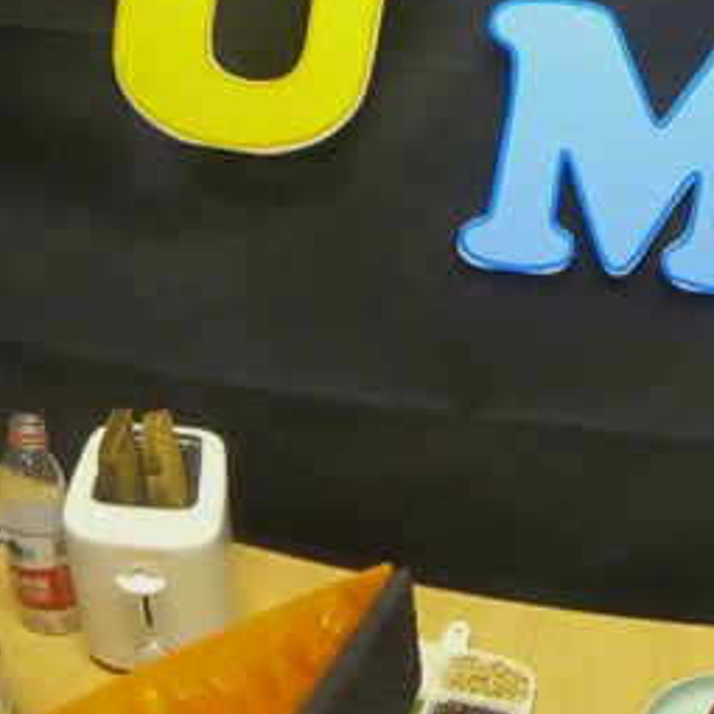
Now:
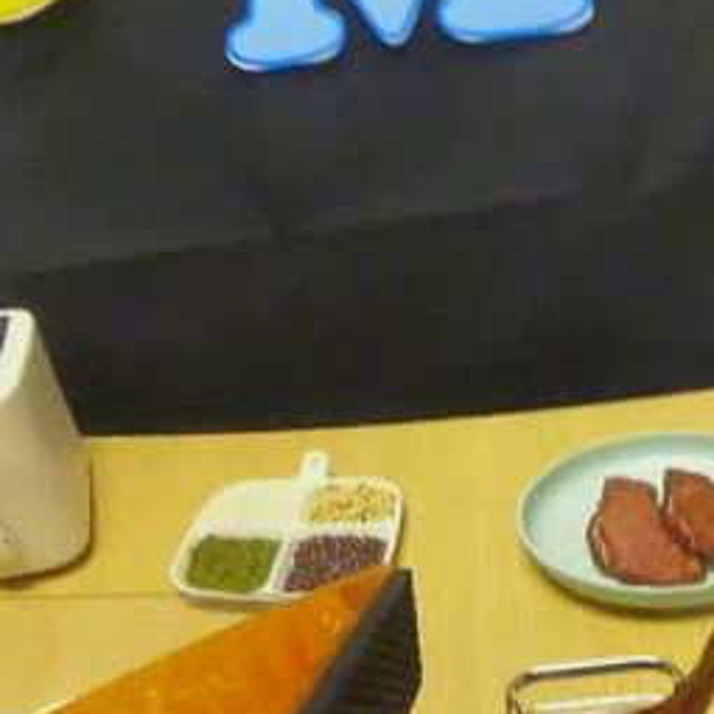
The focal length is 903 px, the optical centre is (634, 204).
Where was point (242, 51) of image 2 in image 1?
[473, 247]
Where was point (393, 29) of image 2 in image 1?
[618, 262]
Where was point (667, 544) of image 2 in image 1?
out of view
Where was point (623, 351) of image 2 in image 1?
out of view
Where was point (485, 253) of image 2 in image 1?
[646, 472]
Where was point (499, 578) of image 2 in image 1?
out of view
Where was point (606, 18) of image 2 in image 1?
out of view
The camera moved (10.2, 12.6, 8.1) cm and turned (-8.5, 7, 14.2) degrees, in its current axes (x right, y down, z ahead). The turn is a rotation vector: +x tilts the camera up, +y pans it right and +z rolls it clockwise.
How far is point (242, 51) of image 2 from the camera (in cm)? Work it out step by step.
Same point in image 1: (473, 247)
Lens distortion: too large to triangulate
Depth ≈ 76.0 cm
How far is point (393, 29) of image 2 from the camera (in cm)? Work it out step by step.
Same point in image 1: (618, 262)
Lens distortion: too large to triangulate
Depth ≈ 78.9 cm
